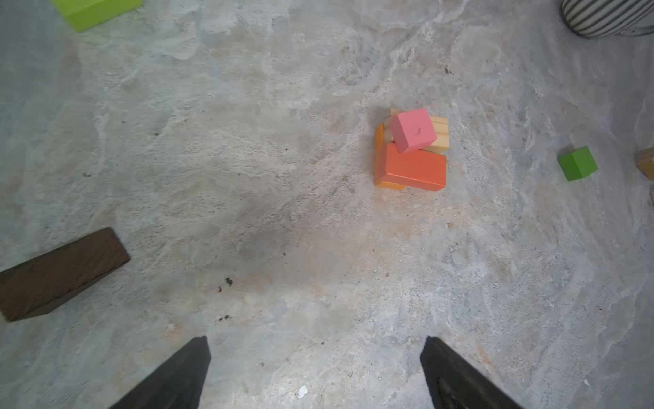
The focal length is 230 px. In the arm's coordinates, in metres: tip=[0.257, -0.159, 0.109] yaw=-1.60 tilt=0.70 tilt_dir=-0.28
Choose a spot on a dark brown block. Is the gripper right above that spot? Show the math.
Dark brown block: pixel (44, 282)
Where the gripper would land: (288, 308)
Offset right in the picture ≈ -0.163 m
Offset up in the picture ≈ 0.023 m
Picture right, in the arm's axes = (cos(yaw), sin(yaw)) = (cos(-1.60), sin(-1.60)) = (-0.029, -1.000)
Picture up, in the arm's axes = (-sin(yaw), cos(yaw)) = (1.000, -0.029)
Move = offset right × picture right + offset up × picture up = -0.163 × (-0.029, -1.000) + 0.023 × (1.000, -0.029) = (0.028, 0.162) m
Target = tip + move = (0.257, -0.159) + (0.028, 0.162) = (0.285, 0.003) m
Length of the move = √(0.028² + 0.162²) = 0.164 m
Lined up (within 0.02 m)? 0.164 ≥ 0.02, so no
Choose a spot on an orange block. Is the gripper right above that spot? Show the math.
Orange block: pixel (419, 168)
Where the gripper would land: (288, 308)
Offset right in the picture ≈ 0.113 m
Offset up in the picture ≈ 0.113 m
Picture right, in the arm's axes = (cos(yaw), sin(yaw)) = (cos(-1.60), sin(-1.60)) = (-0.029, -1.000)
Picture up, in the arm's axes = (-sin(yaw), cos(yaw)) = (1.000, -0.029)
Move = offset right × picture right + offset up × picture up = 0.113 × (-0.029, -1.000) + 0.113 × (1.000, -0.029) = (0.110, -0.116) m
Target = tip + move = (0.257, -0.159) + (0.110, -0.116) = (0.367, -0.275) m
Length of the move = √(0.110² + (-0.116)²) = 0.160 m
Lined up (within 0.02 m)? 0.160 ≥ 0.02, so no
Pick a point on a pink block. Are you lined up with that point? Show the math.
Pink block: pixel (412, 126)
Where the gripper would land: (288, 308)
Offset right in the picture ≈ 0.098 m
Offset up in the picture ≈ 0.141 m
Picture right, in the arm's axes = (cos(yaw), sin(yaw)) = (cos(-1.60), sin(-1.60)) = (-0.029, -1.000)
Picture up, in the arm's axes = (-sin(yaw), cos(yaw)) = (1.000, -0.029)
Move = offset right × picture right + offset up × picture up = 0.098 × (-0.029, -1.000) + 0.141 × (1.000, -0.029) = (0.138, -0.102) m
Target = tip + move = (0.257, -0.159) + (0.138, -0.102) = (0.395, -0.261) m
Length of the move = √(0.138² + (-0.102)²) = 0.172 m
Lined up (within 0.02 m)? 0.172 ≥ 0.02, so no
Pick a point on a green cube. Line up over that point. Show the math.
Green cube: pixel (577, 164)
Where the gripper would land: (288, 308)
Offset right in the picture ≈ 0.337 m
Offset up in the picture ≈ 0.142 m
Picture right, in the arm's axes = (cos(yaw), sin(yaw)) = (cos(-1.60), sin(-1.60)) = (-0.029, -1.000)
Picture up, in the arm's axes = (-sin(yaw), cos(yaw)) = (1.000, -0.029)
Move = offset right × picture right + offset up × picture up = 0.337 × (-0.029, -1.000) + 0.142 × (1.000, -0.029) = (0.132, -0.341) m
Target = tip + move = (0.257, -0.159) + (0.132, -0.341) = (0.389, -0.500) m
Length of the move = √(0.132² + (-0.341)²) = 0.366 m
Lined up before the move (within 0.02 m)? 0.366 ≥ 0.02, so no
